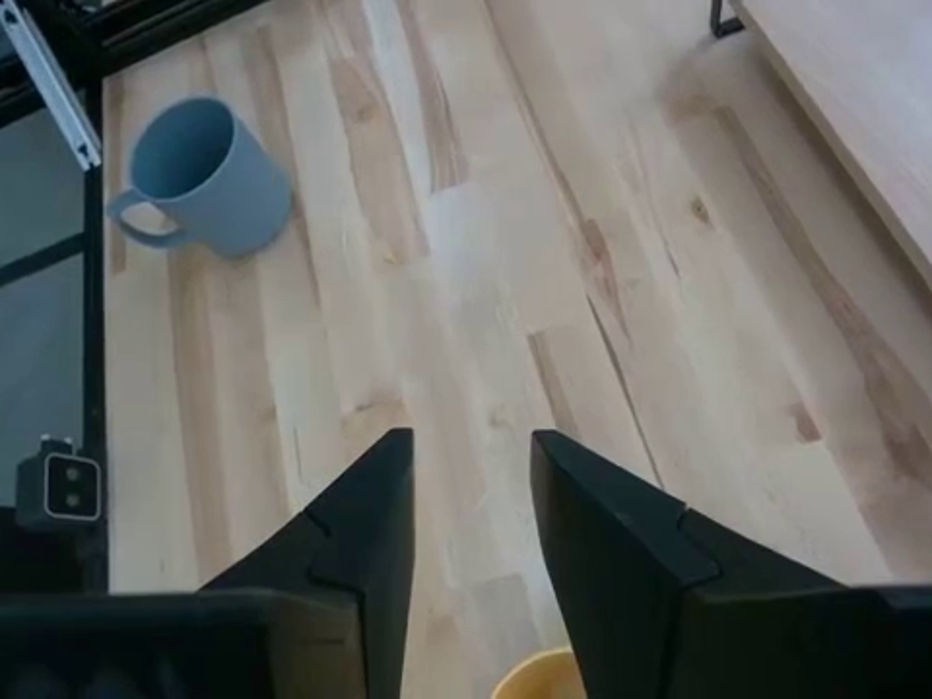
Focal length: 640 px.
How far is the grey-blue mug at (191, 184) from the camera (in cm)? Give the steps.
True size ≈ 11.0 cm
Opposite edges: (143, 136), (256, 250)
Size in the image = √((256 - 143)² + (250 - 136)²) = 161 px
Depth = focal length · true size / size in the image = 640 · 11.0 / 161 = 43.7 cm
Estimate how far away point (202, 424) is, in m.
0.451
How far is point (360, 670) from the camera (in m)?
0.052
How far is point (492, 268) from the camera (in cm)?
42.8
